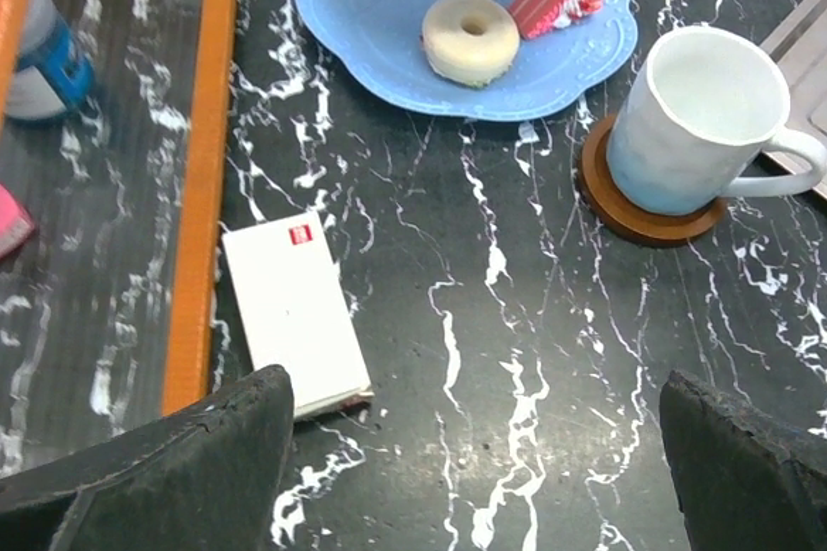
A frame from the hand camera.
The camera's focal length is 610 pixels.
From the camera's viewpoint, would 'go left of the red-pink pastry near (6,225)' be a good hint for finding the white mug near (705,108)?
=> no
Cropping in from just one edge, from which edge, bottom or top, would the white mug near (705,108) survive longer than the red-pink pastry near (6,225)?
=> bottom
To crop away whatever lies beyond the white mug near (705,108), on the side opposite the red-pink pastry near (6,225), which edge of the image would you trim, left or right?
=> right
